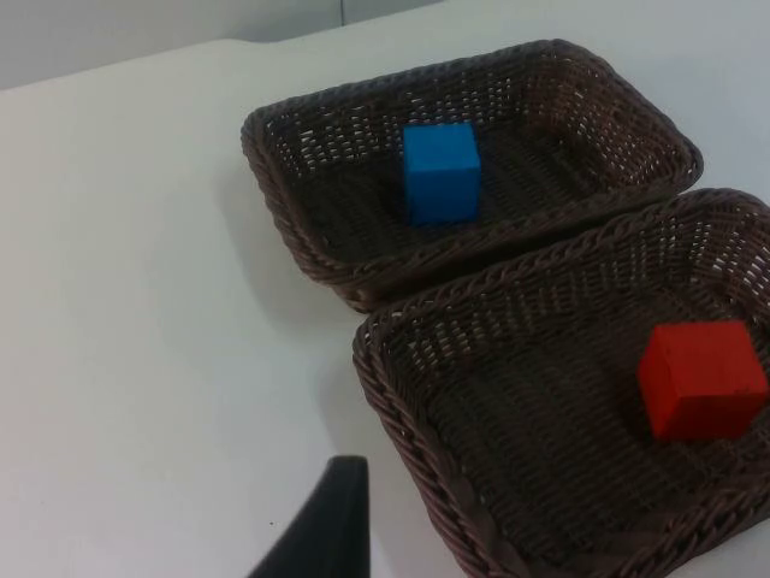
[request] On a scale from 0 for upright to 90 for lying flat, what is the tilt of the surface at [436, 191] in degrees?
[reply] ~1 degree
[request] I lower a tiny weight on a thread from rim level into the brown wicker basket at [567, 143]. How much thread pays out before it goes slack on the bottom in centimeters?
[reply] ~5.5 centimeters
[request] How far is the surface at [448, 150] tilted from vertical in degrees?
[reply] ~89 degrees
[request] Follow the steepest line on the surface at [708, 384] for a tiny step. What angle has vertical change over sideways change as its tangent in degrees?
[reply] ~3 degrees
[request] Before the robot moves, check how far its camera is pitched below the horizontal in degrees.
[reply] ~48 degrees
